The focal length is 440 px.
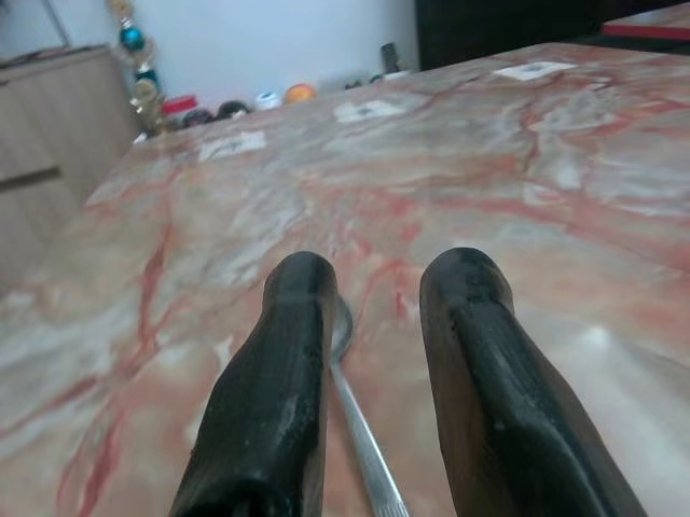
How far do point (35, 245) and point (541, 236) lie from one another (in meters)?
1.007

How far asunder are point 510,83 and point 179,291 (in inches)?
23.72

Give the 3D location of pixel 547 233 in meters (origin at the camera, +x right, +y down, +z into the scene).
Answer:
(0.142, -0.018, 0.312)

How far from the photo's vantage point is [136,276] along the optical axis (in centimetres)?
38.0

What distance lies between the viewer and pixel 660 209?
310 millimetres

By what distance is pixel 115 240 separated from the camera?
459mm

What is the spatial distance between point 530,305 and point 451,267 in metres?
0.177

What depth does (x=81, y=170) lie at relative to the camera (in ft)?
3.000

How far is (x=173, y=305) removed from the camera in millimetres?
329

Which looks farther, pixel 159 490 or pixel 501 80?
pixel 501 80

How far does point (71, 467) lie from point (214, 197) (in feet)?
1.115

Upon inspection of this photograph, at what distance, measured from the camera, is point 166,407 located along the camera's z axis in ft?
0.793

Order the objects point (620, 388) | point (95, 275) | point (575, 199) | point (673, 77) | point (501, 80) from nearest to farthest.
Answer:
point (620, 388) < point (575, 199) < point (95, 275) < point (673, 77) < point (501, 80)

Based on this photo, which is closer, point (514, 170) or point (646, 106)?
point (514, 170)

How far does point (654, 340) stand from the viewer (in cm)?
21.5

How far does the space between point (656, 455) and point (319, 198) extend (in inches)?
13.43

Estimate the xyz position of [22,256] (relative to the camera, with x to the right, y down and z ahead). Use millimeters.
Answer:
(-698, -4, 929)

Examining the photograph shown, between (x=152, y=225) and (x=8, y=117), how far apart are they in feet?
1.886

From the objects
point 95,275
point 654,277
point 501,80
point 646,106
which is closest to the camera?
point 654,277

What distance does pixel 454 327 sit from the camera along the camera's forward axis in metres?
0.078

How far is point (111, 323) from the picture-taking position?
32.5cm

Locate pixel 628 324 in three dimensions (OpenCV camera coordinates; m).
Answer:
(0.146, 0.034, 0.227)

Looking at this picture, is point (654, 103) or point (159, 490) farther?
point (654, 103)
